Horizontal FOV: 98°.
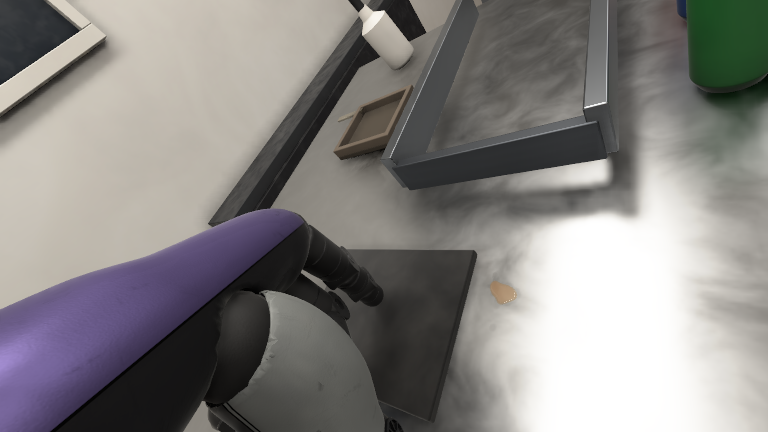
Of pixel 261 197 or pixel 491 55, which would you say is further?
pixel 261 197

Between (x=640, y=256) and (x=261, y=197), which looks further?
(x=261, y=197)

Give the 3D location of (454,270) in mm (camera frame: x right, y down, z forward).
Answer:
(71, 55, 338)

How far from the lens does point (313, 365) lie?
0.121 meters

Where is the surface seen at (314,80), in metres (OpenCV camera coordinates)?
(-0.230, -0.449, 1.107)

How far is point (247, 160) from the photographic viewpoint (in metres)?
0.930

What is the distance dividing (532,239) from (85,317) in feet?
1.053

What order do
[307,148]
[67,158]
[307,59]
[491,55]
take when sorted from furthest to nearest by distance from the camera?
[307,59] → [307,148] → [67,158] → [491,55]

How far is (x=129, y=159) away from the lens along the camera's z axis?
2.379 ft

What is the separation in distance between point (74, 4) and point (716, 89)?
104.6cm

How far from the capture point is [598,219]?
0.965 feet

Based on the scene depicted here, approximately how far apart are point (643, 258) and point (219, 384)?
292 mm

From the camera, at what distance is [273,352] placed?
0.377 feet

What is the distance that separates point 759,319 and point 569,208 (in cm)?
14.4

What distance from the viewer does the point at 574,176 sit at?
33.5 cm

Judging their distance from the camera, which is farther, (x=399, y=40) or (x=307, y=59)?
(x=307, y=59)

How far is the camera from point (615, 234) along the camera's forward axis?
0.278m

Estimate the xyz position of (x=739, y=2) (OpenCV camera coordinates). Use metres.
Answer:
(0.257, -0.154, 0.241)

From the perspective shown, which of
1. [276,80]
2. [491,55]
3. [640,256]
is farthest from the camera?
[276,80]

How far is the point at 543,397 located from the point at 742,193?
20.8 cm

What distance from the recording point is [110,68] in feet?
2.339

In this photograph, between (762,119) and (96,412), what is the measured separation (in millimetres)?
428

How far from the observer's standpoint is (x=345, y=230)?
1.690 feet
